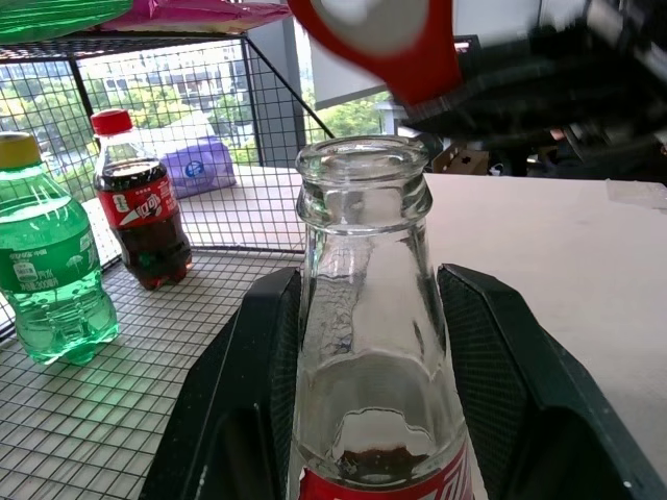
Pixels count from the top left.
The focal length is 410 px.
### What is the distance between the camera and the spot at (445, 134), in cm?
13

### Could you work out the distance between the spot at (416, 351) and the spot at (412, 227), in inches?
1

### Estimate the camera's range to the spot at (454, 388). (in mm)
95

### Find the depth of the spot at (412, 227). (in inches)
3

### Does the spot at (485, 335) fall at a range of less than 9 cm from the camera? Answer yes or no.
yes

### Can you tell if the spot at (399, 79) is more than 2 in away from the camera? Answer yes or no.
yes

